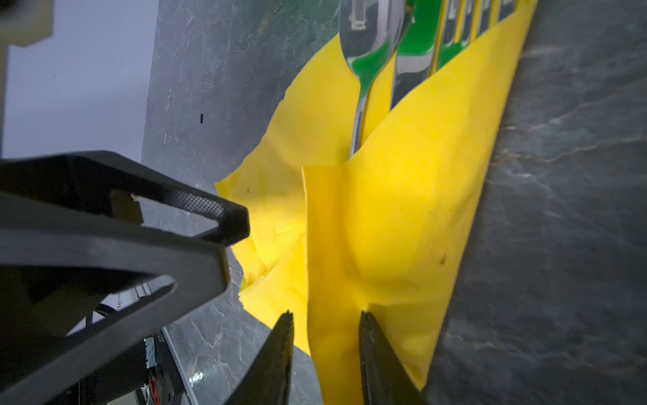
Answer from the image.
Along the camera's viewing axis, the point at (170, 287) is 76 mm out.
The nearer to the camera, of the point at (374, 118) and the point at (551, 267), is the point at (551, 267).
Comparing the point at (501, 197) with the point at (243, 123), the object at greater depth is the point at (243, 123).
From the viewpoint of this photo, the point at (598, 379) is 64 mm away.
